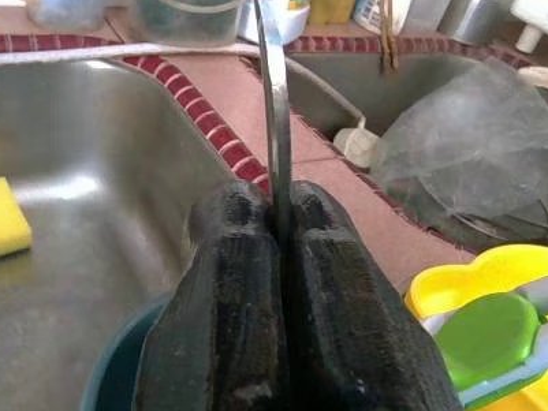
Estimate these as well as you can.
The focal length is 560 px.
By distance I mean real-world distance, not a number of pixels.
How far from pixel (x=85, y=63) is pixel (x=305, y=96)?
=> 25 cm
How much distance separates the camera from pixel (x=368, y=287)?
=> 7 cm
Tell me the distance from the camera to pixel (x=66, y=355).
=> 40 cm
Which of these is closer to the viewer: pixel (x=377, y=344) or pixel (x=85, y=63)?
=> pixel (x=377, y=344)
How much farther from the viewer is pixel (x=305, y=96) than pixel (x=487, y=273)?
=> 36 cm
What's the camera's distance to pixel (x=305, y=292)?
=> 7 cm
